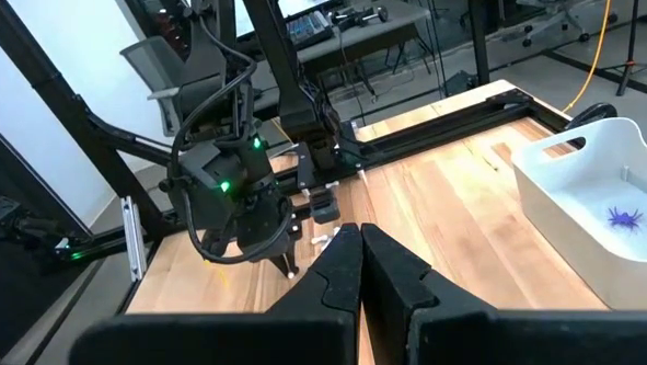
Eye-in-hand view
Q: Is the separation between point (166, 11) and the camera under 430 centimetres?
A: yes
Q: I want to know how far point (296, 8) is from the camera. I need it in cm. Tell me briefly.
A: Point (296, 8) sits 298.0 centimetres from the camera.
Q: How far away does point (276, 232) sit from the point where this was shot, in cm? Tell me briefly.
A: Seen from the camera, point (276, 232) lies at a depth of 38.5 centimetres.
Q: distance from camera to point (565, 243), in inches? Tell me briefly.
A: Looking through the camera, point (565, 243) is about 14.0 inches away.
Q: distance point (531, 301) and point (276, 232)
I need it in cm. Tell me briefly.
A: The straight-line distance between point (531, 301) and point (276, 232) is 27.0 centimetres.
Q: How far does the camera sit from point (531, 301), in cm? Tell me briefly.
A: Point (531, 301) appears at a camera distance of 35.1 centimetres.
